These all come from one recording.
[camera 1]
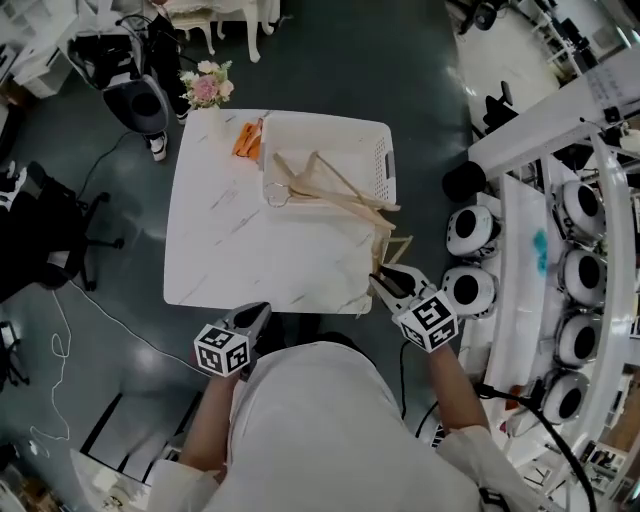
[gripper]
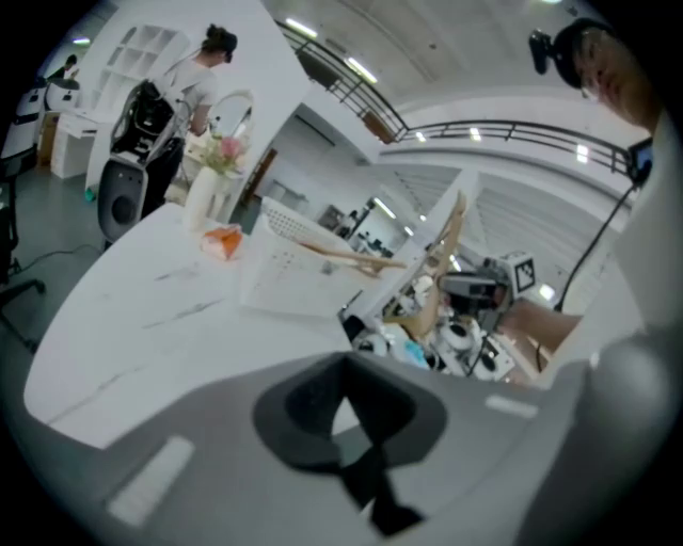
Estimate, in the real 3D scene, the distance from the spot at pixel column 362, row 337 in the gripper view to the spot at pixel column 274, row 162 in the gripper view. around 409 cm
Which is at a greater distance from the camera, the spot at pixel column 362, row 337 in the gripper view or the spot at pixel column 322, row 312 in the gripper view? the spot at pixel column 362, row 337 in the gripper view
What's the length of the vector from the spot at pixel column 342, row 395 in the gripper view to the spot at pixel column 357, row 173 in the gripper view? around 487 cm
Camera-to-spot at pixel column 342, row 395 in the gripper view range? around 10 cm
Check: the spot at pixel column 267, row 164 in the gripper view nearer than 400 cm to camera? yes
